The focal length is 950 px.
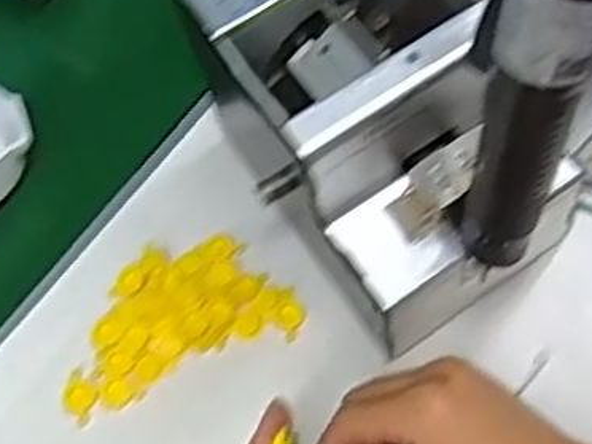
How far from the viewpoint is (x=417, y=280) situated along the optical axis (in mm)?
463

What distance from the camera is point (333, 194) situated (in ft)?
1.554

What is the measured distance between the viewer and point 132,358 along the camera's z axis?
545 mm

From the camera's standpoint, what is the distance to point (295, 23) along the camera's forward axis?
0.486 metres

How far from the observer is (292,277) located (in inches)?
21.73

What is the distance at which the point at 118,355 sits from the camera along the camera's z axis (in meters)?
0.545

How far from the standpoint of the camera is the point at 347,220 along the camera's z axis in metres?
0.478

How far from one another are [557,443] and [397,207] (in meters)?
0.132

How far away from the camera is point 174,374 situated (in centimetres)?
53.9

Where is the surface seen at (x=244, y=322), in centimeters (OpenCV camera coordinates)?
(-2.7, 5.5, 54.4)

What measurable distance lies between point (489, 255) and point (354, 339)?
0.118m

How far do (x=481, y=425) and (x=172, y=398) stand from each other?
18.4 cm

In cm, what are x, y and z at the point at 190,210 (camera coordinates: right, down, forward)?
(-6.3, -0.8, 58.3)

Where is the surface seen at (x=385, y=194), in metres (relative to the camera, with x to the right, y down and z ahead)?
(0.046, -0.014, 0.475)

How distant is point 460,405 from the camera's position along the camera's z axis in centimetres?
42.9
